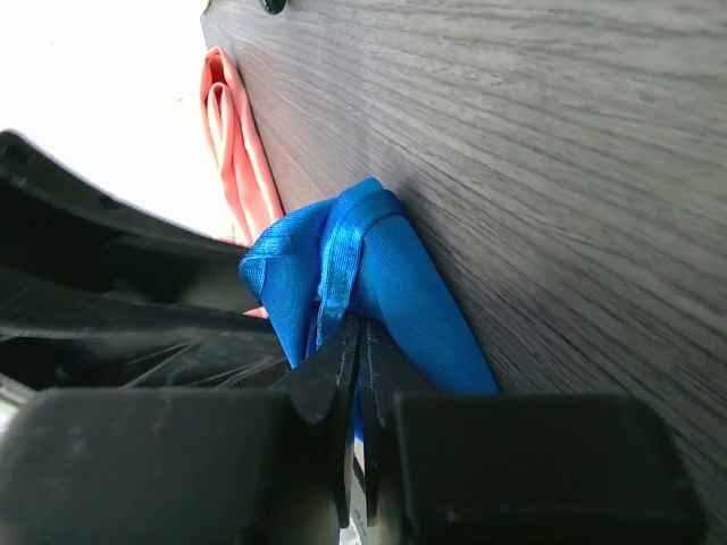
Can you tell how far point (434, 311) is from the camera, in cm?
That's 10.9 cm.
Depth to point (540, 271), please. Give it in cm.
Maybe 8.3 cm.
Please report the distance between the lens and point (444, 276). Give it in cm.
I'd say 12.0 cm.
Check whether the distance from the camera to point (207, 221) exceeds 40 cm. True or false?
true
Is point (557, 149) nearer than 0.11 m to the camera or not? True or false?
true
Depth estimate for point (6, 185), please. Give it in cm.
The depth is 15.0 cm.
